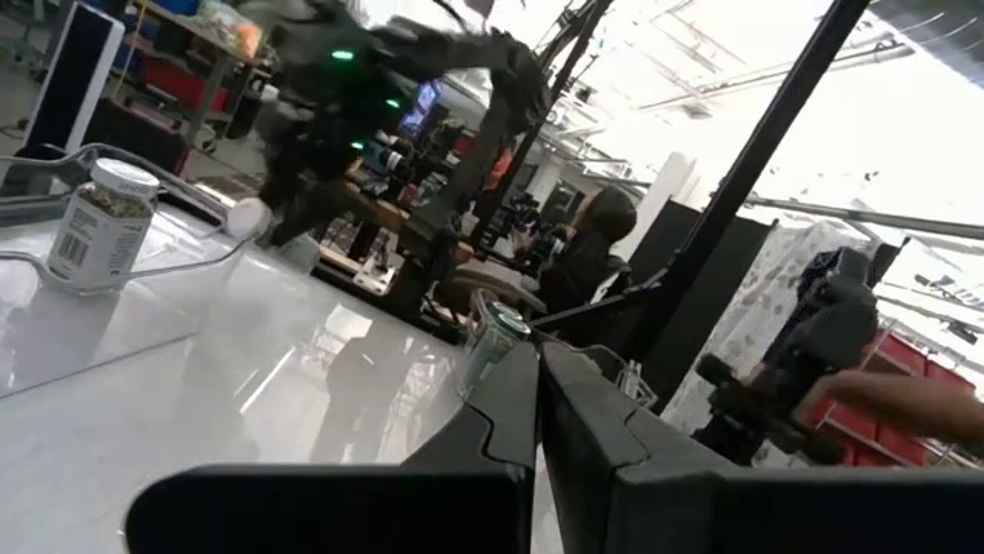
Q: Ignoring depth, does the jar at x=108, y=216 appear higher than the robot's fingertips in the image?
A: yes
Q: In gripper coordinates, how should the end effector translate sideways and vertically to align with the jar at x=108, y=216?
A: left 33.0 cm; down 3.2 cm
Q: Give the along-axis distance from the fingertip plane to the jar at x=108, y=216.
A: 30.1 cm
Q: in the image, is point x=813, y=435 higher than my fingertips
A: no
